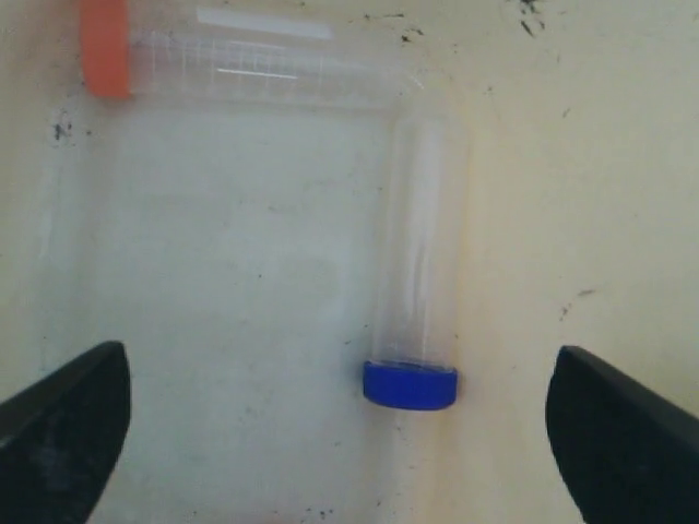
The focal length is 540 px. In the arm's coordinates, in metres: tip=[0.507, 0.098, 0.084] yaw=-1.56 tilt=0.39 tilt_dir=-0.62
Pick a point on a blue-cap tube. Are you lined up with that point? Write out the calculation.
Blue-cap tube: at (421, 262)
Going straight down, the gripper lands at: (290, 314)
Error right in the image ≈ 0.052 m
Error up in the image ≈ 0.019 m
Image right, in the arm's axes = (cos(yaw), sin(yaw)) = (cos(-1.56), sin(-1.56)) = (0.011, -1.000)
Image up, in the arm's axes = (-sin(yaw), cos(yaw)) = (1.000, 0.011)
Move = error right · image right + error up · image up = 0.052 · (0.011, -1.000) + 0.019 · (1.000, 0.011) = (0.020, -0.052) m
Target = tip + move = (0.507, 0.098) + (0.020, -0.052) = (0.527, 0.046) m
Distance to move = √(0.020² + (-0.052)²) = 0.056 m
Lined up (within 0.02 m)? 0.056 ≥ 0.02, so no
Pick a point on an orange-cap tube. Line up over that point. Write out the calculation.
Orange-cap tube: at (251, 71)
Going straight down, the gripper lands at: (290, 314)
Error right in the image ≈ -0.014 m
Error up in the image ≈ 0.087 m
Image right, in the arm's axes = (cos(yaw), sin(yaw)) = (cos(-1.56), sin(-1.56)) = (0.011, -1.000)
Image up, in the arm's axes = (-sin(yaw), cos(yaw)) = (1.000, 0.011)
Move = error right · image right + error up · image up = -0.014 · (0.011, -1.000) + 0.087 · (1.000, 0.011) = (0.087, 0.015) m
Target = tip + move = (0.507, 0.098) + (0.087, 0.015) = (0.594, 0.113) m
Distance to move = √(0.087² + 0.015²) = 0.088 m
Lined up before the move (within 0.02 m)? 0.088 ≥ 0.02, so no
